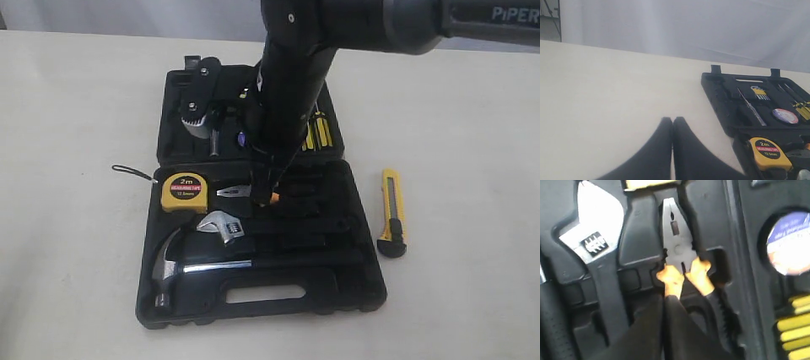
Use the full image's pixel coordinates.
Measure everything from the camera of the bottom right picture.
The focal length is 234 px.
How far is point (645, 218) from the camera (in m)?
0.178
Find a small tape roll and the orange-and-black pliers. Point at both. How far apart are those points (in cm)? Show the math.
Small tape roll: pixel (789, 243), depth ~ 20.0 cm
Orange-and-black pliers: pixel (675, 244), depth ~ 19.2 cm
Offset across the image ~ 9.7 cm
Depth offset = 20.0 - 19.2 = 0.8 cm
Distance = sqrt(offset across the image**2 + depth offset**2) = sqrt(9.7**2 + 0.8**2) = 9.7 cm
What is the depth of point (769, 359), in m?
0.216
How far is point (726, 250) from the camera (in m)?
0.192
